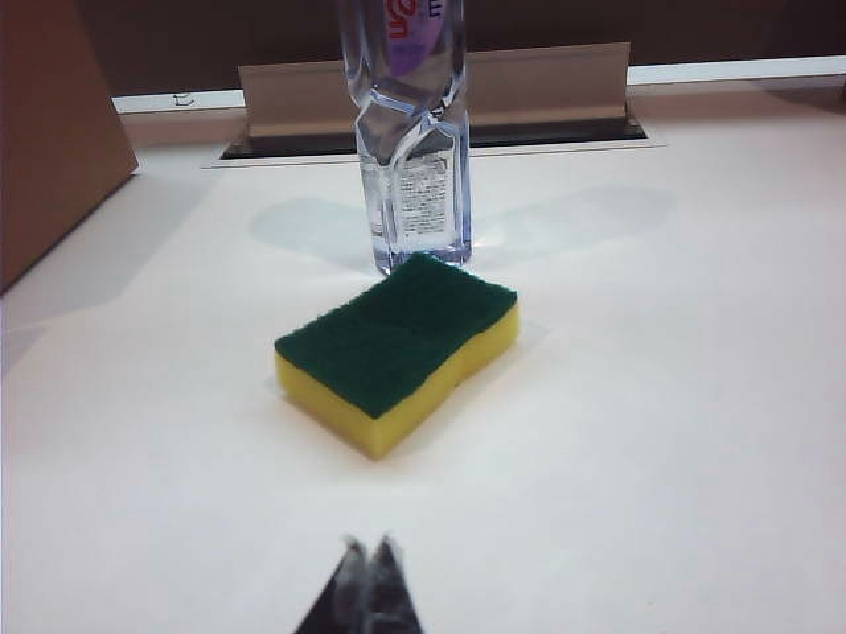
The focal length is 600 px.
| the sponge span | 11 centimetres |
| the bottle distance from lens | 28 centimetres |
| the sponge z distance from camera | 27 centimetres |
